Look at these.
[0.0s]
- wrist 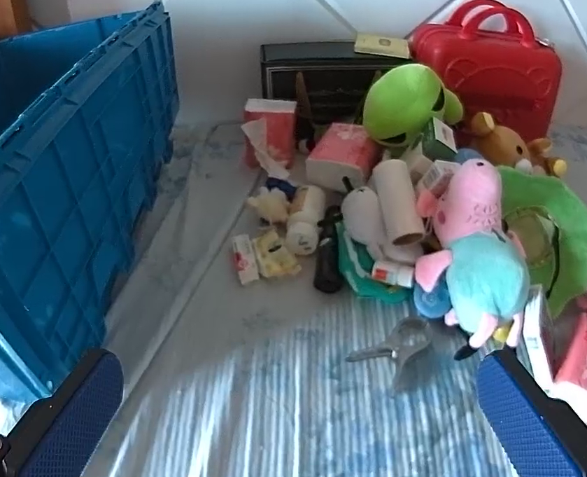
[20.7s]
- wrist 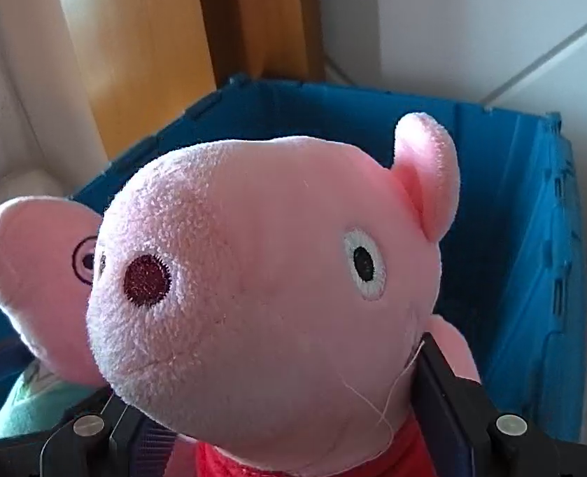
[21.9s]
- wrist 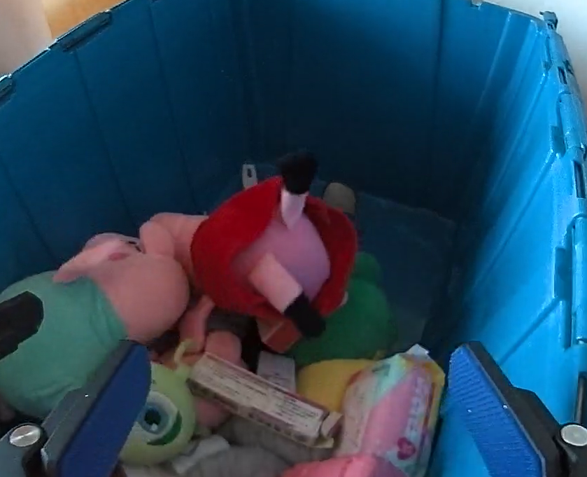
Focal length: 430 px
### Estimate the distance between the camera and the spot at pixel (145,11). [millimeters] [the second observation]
521

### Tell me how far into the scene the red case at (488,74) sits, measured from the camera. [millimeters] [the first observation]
673

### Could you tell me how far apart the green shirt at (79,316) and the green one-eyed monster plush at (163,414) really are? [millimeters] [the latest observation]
89

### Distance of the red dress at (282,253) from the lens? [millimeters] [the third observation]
288

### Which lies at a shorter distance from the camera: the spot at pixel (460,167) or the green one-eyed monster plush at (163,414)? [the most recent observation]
green one-eyed monster plush at (163,414)

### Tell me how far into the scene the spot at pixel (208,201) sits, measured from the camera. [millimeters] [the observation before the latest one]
71

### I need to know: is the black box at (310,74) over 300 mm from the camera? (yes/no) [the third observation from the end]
yes

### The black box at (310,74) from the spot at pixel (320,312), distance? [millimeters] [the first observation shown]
416

